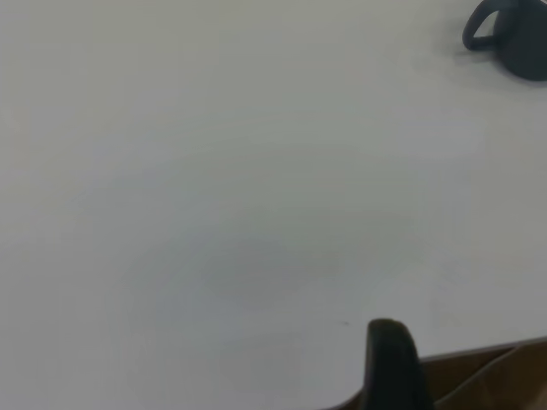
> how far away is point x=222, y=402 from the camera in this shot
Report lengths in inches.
17.7 inches
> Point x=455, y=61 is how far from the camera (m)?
0.591 meters
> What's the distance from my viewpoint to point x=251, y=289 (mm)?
491 millimeters
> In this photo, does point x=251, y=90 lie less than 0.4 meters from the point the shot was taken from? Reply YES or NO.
NO
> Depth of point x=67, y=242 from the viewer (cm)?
51.4 centimeters
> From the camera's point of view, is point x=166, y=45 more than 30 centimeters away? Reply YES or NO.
YES
